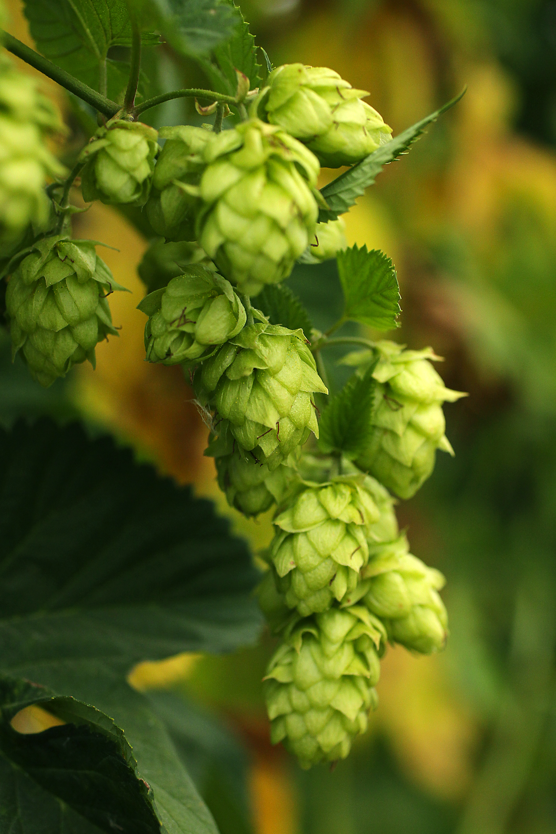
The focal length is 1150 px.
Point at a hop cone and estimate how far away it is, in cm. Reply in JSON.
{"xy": [256, 204], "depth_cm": 22.6}
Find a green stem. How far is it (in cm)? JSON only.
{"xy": [182, 96], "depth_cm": 25.8}
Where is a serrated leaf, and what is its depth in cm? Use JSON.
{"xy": [372, 168], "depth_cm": 26.1}
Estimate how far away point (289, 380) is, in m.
0.257
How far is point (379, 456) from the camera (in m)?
0.293
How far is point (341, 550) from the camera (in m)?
0.273
